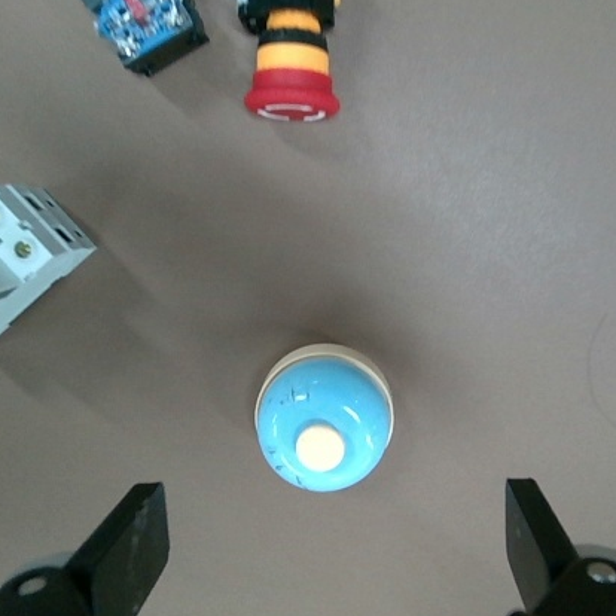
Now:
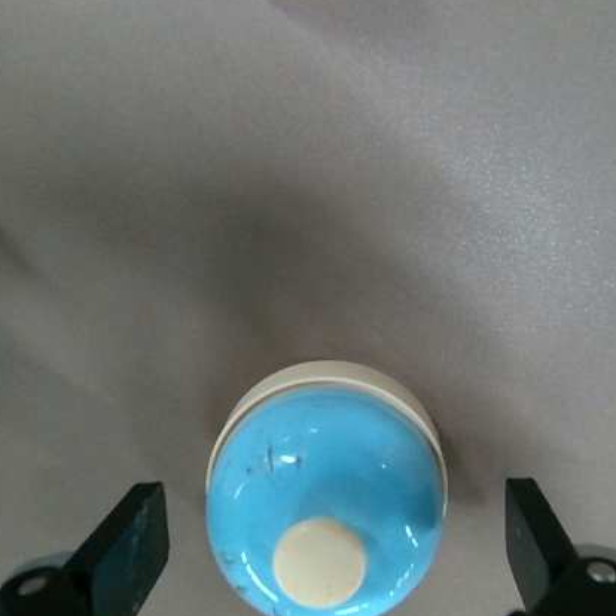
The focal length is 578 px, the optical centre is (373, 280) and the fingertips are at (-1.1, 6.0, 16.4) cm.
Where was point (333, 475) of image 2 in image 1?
[327, 404]
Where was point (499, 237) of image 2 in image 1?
[419, 269]
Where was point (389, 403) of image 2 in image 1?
[358, 367]
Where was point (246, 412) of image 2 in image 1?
[277, 374]
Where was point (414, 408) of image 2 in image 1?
[372, 369]
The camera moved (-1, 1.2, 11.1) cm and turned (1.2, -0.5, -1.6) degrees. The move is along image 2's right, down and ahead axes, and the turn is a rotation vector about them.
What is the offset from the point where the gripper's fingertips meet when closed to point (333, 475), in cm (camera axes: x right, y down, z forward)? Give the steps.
Same point in image 1: (327, 404)
Lens distortion: small
With the camera's turn undone = (327, 404) rotated by (-1.2, 0.5, 1.6) degrees = (328, 415)
Disparity in y = 415 − 475 = -60 px
Pixels from centre = 415 − 280 = 135 px
Depth = (focal length × move down − pixels from centre × move ahead) ÷ disparity = (578 × 1.2 − 135 × 11.1) ÷ (-60) = (693.6 − 1498.5) ÷ (-60) = -804.9 ÷ (-60) = 13.4 cm
Right of the camera = (x − centre x) × depth ÷ focal length = (333 − 373) × 13.4 ÷ 578 = -0.9 cm
Down from the camera = (y − centre y) × depth ÷ focal length = (475 − 280) × 13.4 ÷ 578 = 4.5 cm
From the fingertips = (right, down, depth) − fingertips = (-0.9, 4.5, 13.4) − (-1.1, 6.0, 16.4) = (0.2, -1.5, -3.0) cm
If I closed now, would that point be between the fingertips? maybe
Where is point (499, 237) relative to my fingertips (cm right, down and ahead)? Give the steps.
Same point in image 1: (419, 269)
Lens distortion: small
With the camera's turn undone = (419, 269) rotated by (-1.2, 0.5, 1.6) degrees = (424, 282)
Disparity in x = 424 − 499 = -75 px
Pixels from centre = 424 − 373 = 51 px
Depth = (focal length × move right − pixels from centre × move ahead) ÷ disparity = (578 × (-1) − 51 × 11.1) ÷ (-75) = (-578 − 566.1) ÷ (-75) = -1144.1 ÷ (-75) = 15.3 cm
Right of the camera = (x − centre x) × depth ÷ focal length = (499 − 373) × 15.3 ÷ 578 = 3.3 cm
Down from the camera = (y − centre y) × depth ÷ focal length = (237 − 280) × 15.3 ÷ 578 = -1.1 cm
From the fingertips = (right, down, depth) − fingertips = (3.3, -1.1, 15.3) − (-1.1, 6.0, 16.4) = (4.4, -7.1, -1.1) cm
If I closed now, would that point be between the fingertips? no
